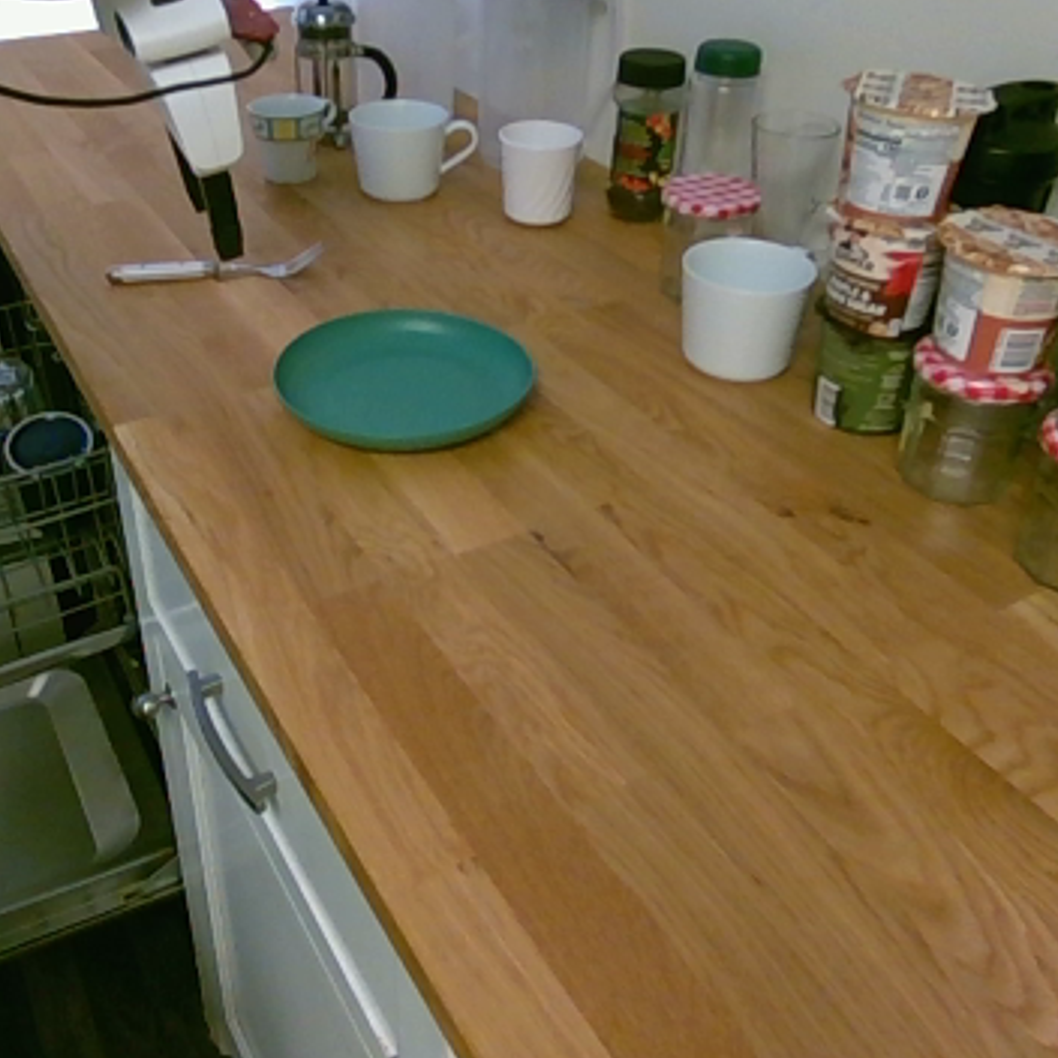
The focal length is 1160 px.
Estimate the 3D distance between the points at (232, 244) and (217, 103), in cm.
14.0
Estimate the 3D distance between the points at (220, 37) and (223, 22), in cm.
0.9
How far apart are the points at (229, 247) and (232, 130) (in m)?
0.125
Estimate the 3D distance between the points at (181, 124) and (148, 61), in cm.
4.3
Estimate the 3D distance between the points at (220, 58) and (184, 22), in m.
0.031
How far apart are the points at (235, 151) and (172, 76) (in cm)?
6.3
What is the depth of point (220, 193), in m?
0.842
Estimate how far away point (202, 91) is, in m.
0.754
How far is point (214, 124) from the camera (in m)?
0.766
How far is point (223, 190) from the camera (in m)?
0.841
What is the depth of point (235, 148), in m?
0.780
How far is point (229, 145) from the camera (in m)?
0.778
